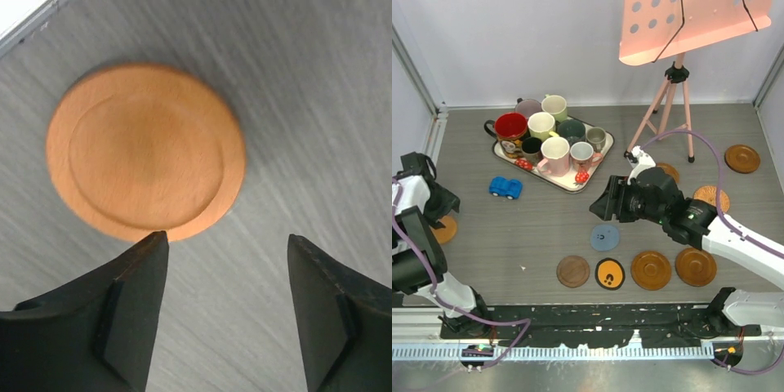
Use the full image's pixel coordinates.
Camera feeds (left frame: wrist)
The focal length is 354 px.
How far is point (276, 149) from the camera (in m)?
0.170
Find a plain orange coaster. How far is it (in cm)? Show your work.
Location: (145, 151)
Opposite edges: (46, 152), (245, 152)
Apparent size = 245 − 46 = 199 px
Physical size ≈ 8.8 cm
Distance from the camera = focal length × physical size ÷ apparent size = 354 × 8.8 ÷ 199 = 15.7 cm
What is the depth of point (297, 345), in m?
0.252
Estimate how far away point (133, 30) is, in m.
0.138
